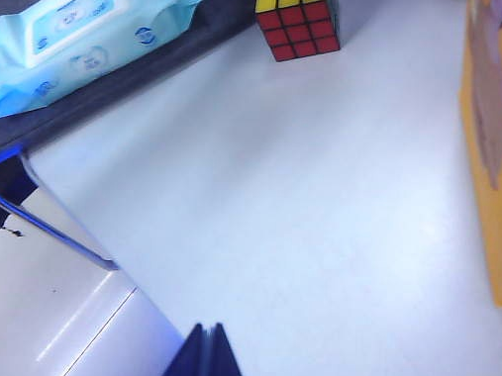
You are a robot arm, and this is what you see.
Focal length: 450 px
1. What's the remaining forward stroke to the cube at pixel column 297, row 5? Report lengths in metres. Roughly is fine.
The cube at pixel column 297, row 5 is 0.30 m ahead.
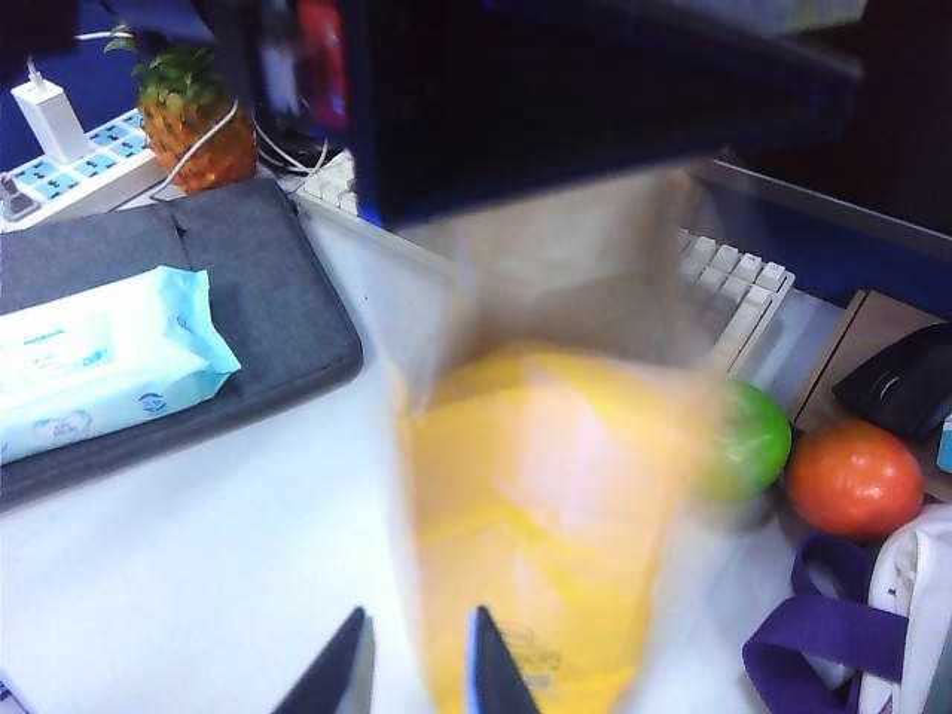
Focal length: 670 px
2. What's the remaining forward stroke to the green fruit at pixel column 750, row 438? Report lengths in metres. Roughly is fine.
The green fruit at pixel column 750, row 438 is 0.28 m ahead.
